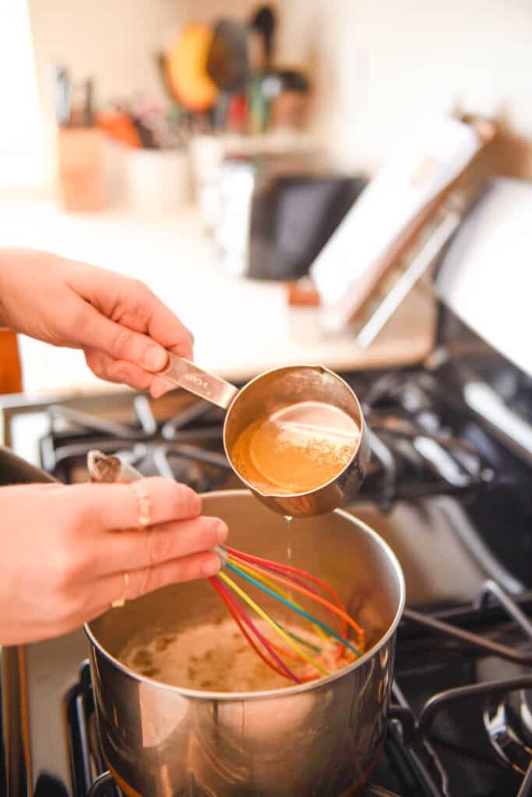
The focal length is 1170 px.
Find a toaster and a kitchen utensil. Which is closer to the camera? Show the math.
Toaster: at (278, 212), depth ≈ 135.3 cm
Kitchen utensil: at (267, 585), depth ≈ 78.6 cm
Compare the depths: 78.6 < 135.3
Closer to the camera: kitchen utensil
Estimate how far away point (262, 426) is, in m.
0.84
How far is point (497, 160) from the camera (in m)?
1.10
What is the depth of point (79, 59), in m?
1.97
